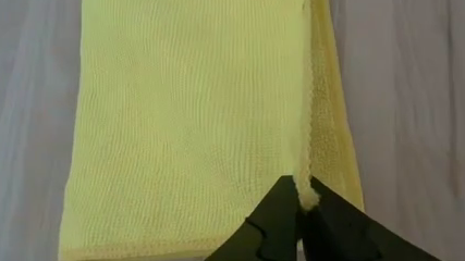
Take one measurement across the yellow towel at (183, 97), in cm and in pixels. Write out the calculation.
Real size ≈ 14.5 cm
Endpoints: (78, 97), (341, 97)
Size in pixels = 341 − 78 = 263 px
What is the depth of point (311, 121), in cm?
16.7
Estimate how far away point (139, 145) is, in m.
0.180
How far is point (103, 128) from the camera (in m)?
0.187
